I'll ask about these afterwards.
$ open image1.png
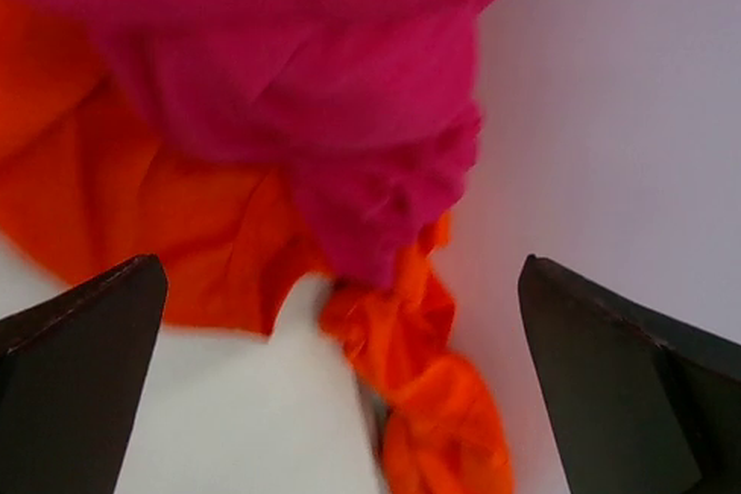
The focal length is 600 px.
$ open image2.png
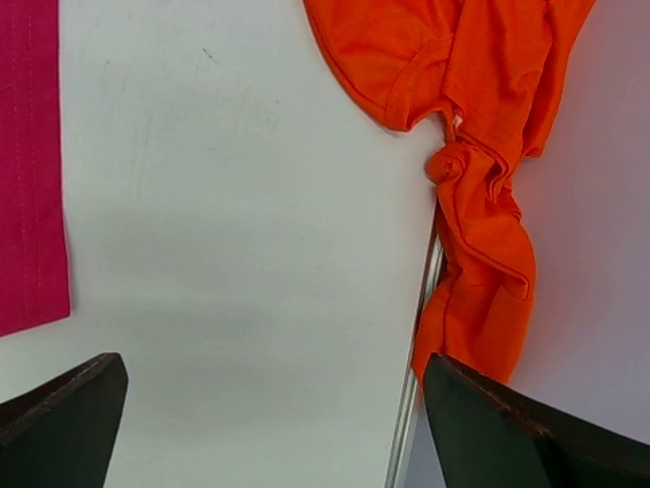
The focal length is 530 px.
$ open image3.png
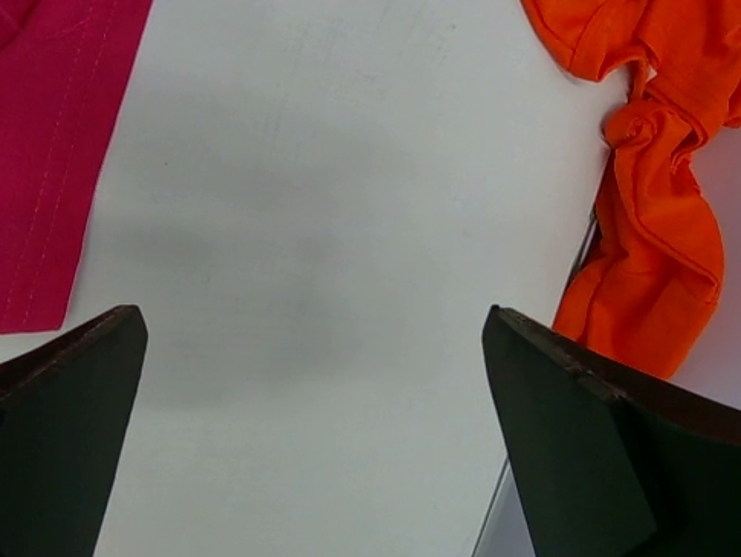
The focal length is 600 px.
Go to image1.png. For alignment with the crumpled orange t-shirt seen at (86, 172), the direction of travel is left.
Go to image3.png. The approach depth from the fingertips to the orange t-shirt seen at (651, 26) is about 21.3 centimeters.
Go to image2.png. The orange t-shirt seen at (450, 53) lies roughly 28.9 centimeters from the fingertips.
